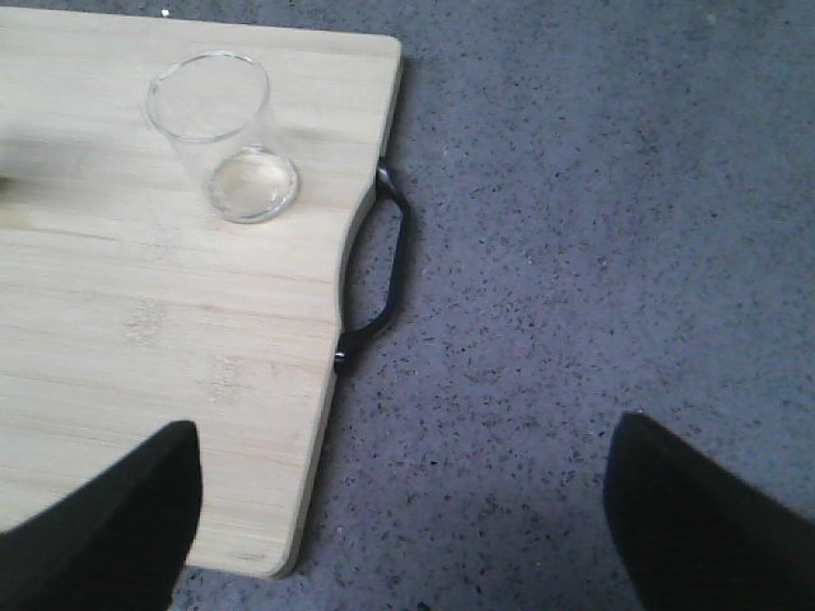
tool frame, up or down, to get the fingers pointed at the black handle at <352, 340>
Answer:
Down
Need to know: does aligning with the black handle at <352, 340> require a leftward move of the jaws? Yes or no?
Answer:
Yes
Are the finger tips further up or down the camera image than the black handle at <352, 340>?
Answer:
Down
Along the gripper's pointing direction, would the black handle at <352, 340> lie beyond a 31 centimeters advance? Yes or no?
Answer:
No
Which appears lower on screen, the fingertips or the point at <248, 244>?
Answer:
The fingertips
